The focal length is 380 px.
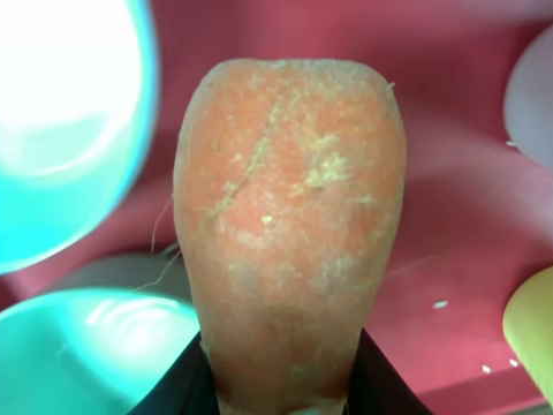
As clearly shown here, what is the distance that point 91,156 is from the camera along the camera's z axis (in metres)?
0.145

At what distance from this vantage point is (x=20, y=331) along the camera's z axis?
0.147m

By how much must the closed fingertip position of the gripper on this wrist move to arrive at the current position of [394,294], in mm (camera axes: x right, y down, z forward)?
(56, 8, 85)

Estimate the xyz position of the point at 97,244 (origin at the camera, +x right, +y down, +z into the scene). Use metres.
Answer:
(-0.076, 0.016, 0.159)

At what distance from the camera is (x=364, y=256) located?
62 millimetres

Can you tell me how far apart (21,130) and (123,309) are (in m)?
0.081

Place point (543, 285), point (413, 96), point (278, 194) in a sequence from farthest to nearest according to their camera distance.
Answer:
1. point (543, 285)
2. point (413, 96)
3. point (278, 194)

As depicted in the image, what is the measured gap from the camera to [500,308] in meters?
0.188

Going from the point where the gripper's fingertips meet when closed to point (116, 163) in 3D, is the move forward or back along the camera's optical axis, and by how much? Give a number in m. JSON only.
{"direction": "forward", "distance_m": 0.051}

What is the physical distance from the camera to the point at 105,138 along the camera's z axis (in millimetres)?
143

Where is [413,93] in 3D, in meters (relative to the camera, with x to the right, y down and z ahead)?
(0.053, -0.044, 0.144)

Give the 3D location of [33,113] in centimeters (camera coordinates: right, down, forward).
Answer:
(-8.8, -3.4, 13.7)

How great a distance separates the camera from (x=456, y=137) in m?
0.152

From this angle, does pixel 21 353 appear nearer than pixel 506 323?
Yes

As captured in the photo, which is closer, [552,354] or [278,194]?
[278,194]

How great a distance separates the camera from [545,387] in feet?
0.519

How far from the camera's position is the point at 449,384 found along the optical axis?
20.6 centimetres

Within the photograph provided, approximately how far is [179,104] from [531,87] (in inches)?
4.88

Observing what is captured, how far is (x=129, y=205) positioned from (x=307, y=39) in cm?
9.5

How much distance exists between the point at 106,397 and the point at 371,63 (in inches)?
7.39

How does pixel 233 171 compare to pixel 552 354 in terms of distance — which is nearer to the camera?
pixel 233 171

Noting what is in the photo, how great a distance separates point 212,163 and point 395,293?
148mm

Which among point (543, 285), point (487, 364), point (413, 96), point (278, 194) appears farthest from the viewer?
point (487, 364)

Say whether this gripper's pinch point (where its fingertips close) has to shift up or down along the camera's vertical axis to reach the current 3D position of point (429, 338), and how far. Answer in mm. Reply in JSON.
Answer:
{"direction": "down", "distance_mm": 34}

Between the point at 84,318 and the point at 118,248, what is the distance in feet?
0.116

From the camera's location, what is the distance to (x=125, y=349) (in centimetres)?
17.3

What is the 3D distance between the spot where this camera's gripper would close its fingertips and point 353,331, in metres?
0.032
